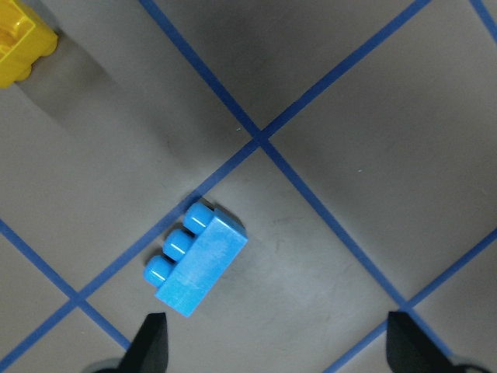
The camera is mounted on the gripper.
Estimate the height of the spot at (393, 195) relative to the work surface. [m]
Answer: 0.000m.
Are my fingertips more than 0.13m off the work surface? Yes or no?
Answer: Yes.
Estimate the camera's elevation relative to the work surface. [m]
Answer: 0.341m.
